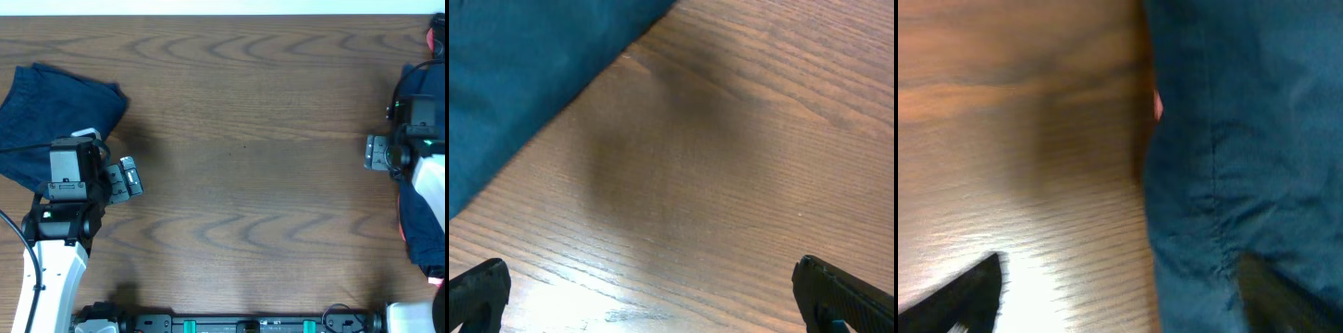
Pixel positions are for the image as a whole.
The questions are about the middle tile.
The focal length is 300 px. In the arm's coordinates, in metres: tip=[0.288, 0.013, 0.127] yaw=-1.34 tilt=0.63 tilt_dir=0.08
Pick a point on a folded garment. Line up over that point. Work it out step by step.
Folded garment: pixel (475, 84)
Where the gripper would land: (630, 241)
Error right in the picture ≈ -0.110 m
Error up in the picture ≈ 0.106 m
Picture right, in the arm's axes = (cos(yaw), sin(yaw)) = (cos(-1.34), sin(-1.34)) = (0.229, -0.973)
Picture up, in the arm's axes = (-sin(yaw), cos(yaw)) = (0.973, 0.229)
Move = error right × picture right + error up × picture up = -0.110 × (0.229, -0.973) + 0.106 × (0.973, 0.229) = (0.078, 0.131) m
New position = tip + move = (0.288, 0.013) + (0.078, 0.131) = (0.366, 0.144) m
Length of the move = √(0.078² + 0.131²) = 0.152 m
Lined up before moving (within 0.02 m)? 0.152 ≥ 0.02, so no
